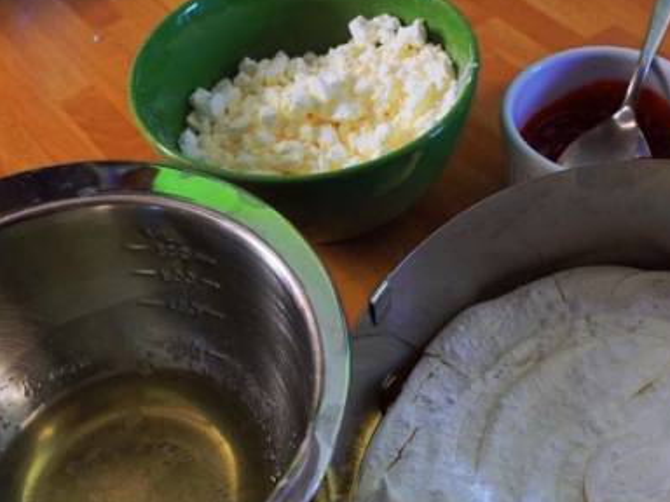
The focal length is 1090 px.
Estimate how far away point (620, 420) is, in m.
0.391
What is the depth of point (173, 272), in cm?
41.4
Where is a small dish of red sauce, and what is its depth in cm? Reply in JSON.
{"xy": [601, 107], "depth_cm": 46.1}
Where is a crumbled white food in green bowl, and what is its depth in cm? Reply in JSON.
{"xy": [323, 101], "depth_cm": 44.5}
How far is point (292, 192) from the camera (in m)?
0.406
